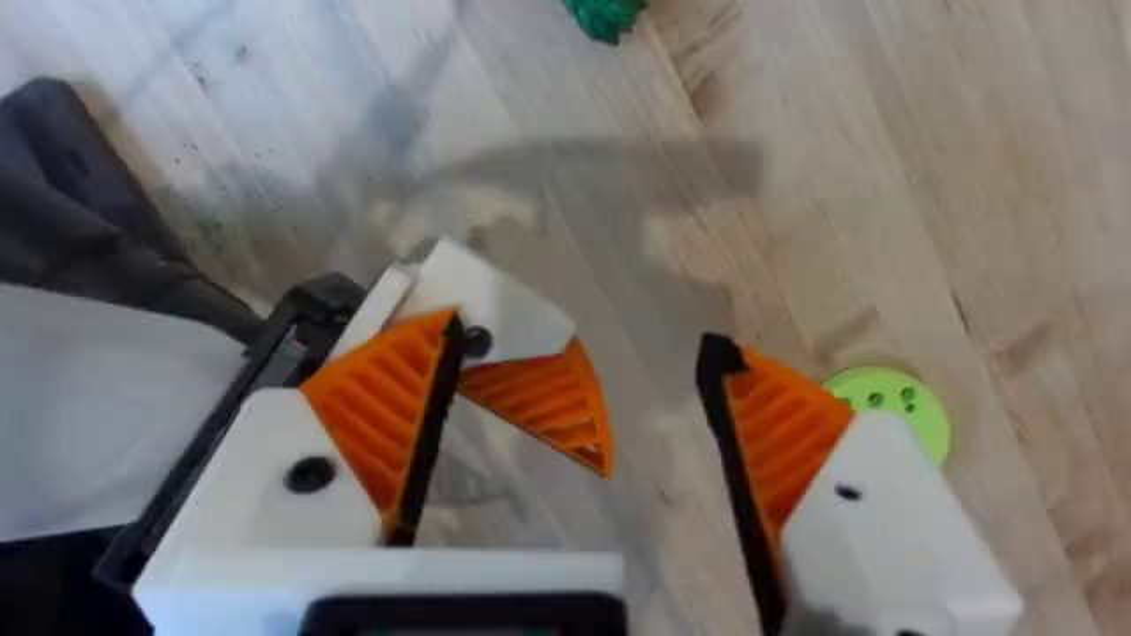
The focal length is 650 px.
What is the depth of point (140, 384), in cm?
16.4
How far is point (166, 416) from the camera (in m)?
0.170
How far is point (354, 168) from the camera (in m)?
0.355
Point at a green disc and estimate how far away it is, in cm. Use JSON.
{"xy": [873, 387], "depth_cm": 37.4}
